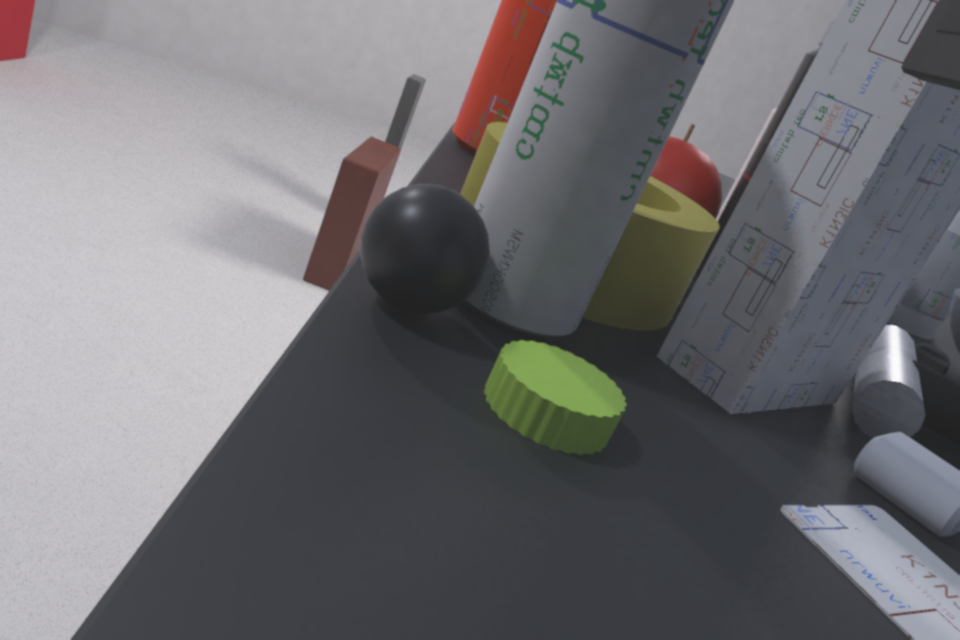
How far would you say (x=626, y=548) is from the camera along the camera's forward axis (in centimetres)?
20.7

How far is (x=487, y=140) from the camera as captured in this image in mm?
361

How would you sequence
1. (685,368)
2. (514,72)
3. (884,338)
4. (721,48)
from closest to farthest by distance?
1. (685,368)
2. (884,338)
3. (514,72)
4. (721,48)

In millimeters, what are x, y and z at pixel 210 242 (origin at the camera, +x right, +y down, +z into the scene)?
(-630, -181, 1969)

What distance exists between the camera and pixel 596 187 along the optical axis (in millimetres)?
276

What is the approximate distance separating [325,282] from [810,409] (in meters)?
1.698

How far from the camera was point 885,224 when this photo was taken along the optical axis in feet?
0.992

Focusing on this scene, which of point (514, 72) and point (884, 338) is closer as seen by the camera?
point (884, 338)

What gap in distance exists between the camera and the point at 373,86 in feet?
12.017

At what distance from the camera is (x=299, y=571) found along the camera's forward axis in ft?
0.518

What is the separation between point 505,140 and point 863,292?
152 mm

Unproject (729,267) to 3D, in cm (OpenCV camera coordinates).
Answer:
(9.3, -2.0, 31.3)

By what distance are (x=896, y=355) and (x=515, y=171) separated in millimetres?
213

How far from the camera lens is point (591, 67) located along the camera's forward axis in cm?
26.2

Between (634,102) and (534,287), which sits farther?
(534,287)

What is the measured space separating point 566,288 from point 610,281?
2.11 inches

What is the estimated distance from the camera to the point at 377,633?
152mm
